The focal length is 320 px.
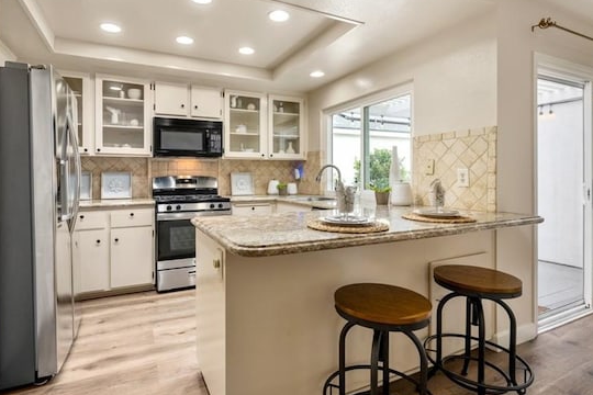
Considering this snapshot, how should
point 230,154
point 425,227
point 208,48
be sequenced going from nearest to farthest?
point 425,227 < point 208,48 < point 230,154

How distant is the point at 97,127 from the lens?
3090mm

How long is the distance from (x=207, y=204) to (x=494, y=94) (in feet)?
8.79

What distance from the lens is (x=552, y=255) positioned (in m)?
4.31

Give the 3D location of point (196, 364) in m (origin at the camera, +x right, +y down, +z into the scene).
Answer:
(-0.62, 1.03, 1.97)

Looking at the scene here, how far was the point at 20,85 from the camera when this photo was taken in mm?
1568

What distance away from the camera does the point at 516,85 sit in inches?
87.5

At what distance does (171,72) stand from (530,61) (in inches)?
121

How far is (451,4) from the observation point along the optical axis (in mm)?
2060

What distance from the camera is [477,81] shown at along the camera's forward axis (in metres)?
2.21

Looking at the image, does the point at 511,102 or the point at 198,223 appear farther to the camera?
the point at 511,102

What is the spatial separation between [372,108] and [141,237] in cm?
272

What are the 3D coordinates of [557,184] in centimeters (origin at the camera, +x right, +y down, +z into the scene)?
(324, -17, 423)

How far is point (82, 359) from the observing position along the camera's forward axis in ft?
6.54

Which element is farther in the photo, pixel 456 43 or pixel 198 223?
pixel 456 43

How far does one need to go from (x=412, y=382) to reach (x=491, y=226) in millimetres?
909

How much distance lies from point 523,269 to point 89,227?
3.55 metres

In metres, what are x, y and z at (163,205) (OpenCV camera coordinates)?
(-1.35, 0.08, 3.14)

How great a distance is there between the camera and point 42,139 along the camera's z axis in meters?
1.62

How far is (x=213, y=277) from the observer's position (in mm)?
1508

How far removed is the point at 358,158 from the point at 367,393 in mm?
2421

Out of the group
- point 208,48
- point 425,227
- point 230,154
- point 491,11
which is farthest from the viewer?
point 230,154
